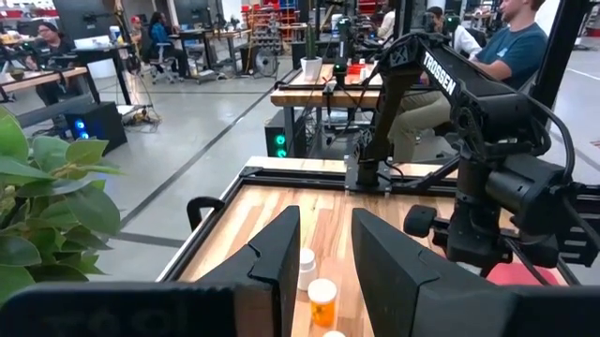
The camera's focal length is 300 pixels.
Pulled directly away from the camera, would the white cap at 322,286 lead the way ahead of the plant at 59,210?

Yes

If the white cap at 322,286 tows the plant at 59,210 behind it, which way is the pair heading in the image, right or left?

Right

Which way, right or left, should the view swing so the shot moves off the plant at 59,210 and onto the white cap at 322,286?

Right

